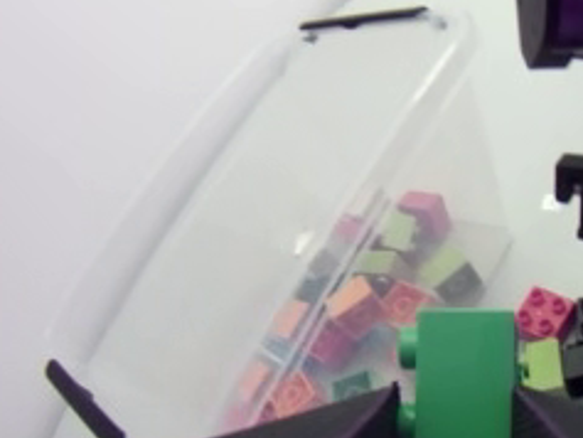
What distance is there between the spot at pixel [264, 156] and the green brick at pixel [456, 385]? Roughly 346 mm
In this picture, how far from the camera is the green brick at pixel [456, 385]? Roughly 92 mm
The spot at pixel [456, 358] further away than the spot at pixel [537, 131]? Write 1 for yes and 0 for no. 0
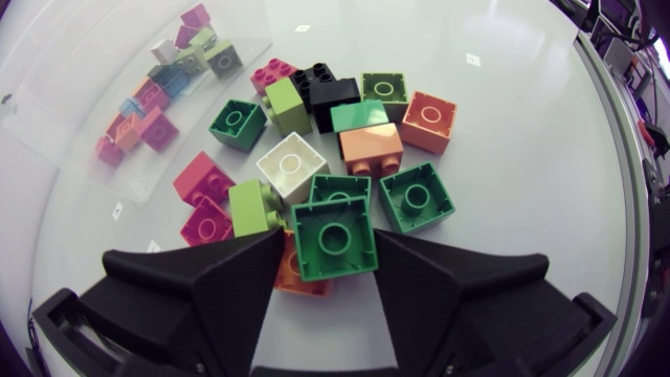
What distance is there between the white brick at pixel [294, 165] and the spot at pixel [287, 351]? Roughly 111 mm
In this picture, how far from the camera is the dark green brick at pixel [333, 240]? Roughly 101 mm
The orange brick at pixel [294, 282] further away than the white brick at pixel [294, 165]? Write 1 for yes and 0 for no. 0
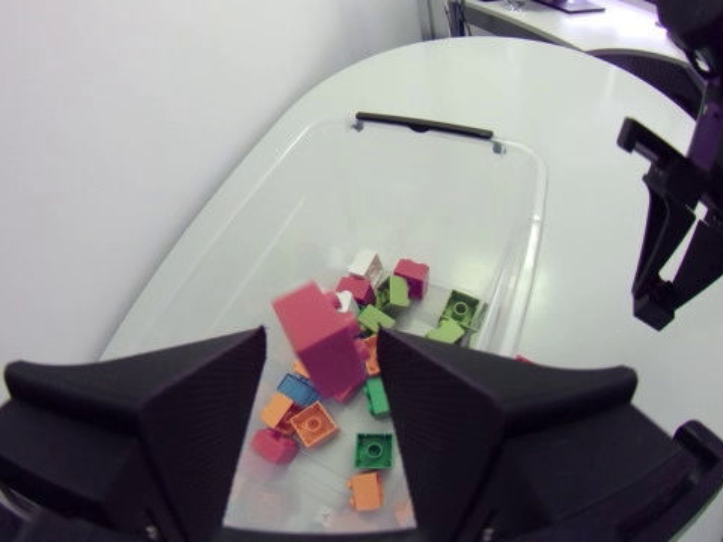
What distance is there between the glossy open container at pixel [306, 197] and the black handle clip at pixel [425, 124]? Roughly 113 mm
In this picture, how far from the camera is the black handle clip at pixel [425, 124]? Roughly 224 mm
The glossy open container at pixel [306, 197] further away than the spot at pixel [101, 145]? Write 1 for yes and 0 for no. 0
